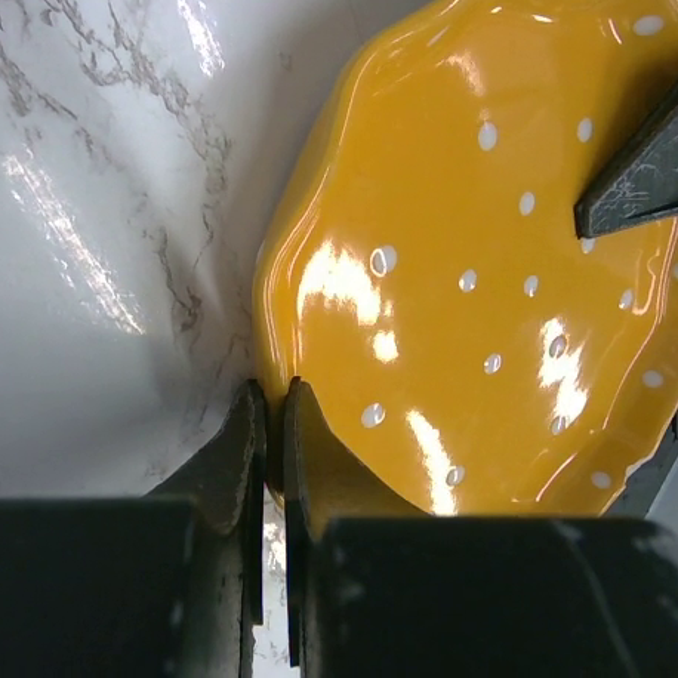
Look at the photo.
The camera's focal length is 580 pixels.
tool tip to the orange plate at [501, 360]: 89 millimetres
